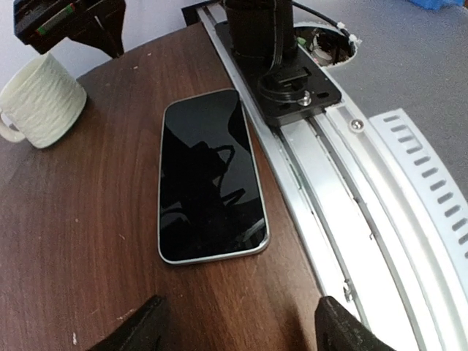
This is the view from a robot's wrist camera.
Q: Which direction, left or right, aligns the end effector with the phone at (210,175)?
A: Left
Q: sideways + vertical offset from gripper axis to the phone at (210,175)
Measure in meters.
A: 0.023 m to the left / 0.020 m up
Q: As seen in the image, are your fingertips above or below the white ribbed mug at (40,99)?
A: Below
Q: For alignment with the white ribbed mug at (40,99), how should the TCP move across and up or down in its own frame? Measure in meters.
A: 0.216 m to the left / 0.088 m up
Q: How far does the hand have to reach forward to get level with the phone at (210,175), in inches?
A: 3.8 in
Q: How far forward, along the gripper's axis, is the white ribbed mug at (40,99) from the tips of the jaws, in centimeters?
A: 14.7 cm
